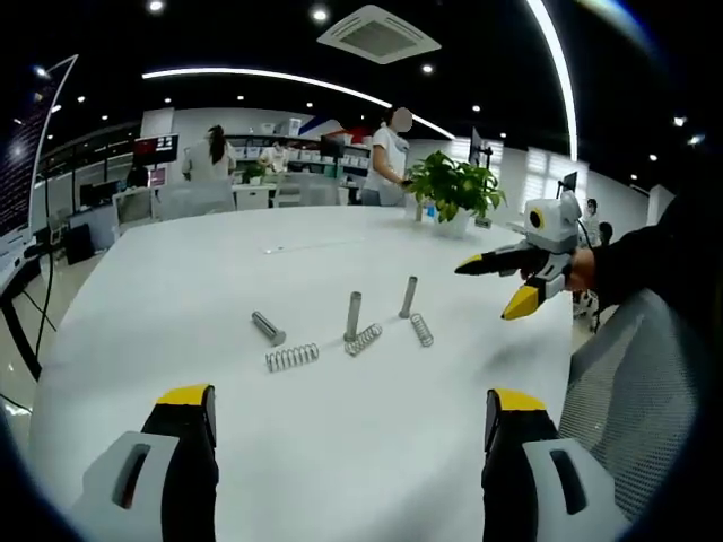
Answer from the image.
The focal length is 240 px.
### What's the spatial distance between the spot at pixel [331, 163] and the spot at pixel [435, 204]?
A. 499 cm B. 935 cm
A

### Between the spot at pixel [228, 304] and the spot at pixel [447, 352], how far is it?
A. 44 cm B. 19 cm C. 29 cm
C

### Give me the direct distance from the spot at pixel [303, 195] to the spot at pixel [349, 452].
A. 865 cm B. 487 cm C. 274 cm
C

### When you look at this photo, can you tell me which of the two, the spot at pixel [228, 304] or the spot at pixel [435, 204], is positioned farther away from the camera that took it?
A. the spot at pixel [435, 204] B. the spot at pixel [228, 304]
A

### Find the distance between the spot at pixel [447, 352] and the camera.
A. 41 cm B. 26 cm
B

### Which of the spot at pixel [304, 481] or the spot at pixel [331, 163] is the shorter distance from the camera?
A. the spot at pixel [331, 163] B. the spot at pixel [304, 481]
B

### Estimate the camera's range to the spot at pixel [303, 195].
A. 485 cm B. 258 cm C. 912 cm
B

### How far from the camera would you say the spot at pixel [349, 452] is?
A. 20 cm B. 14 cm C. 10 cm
B

